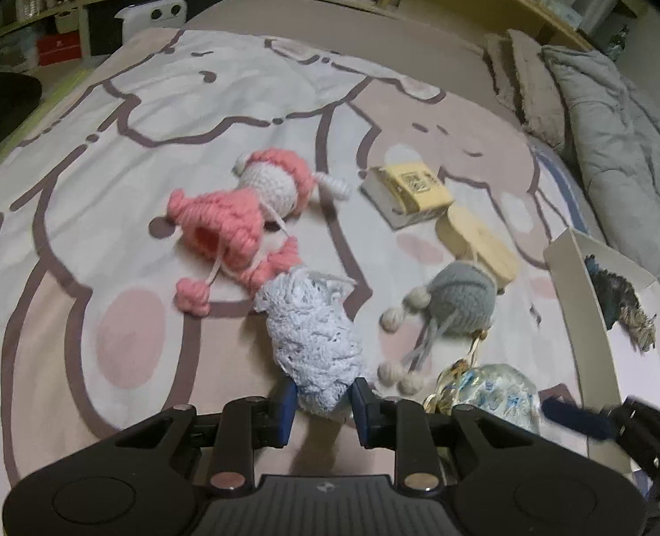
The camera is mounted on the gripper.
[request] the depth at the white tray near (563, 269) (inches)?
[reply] 12in
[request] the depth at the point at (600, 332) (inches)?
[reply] 9in
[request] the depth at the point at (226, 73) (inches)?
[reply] 14in
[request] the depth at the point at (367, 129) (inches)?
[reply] 14in
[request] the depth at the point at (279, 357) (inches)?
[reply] 6in
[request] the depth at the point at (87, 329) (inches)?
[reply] 6in
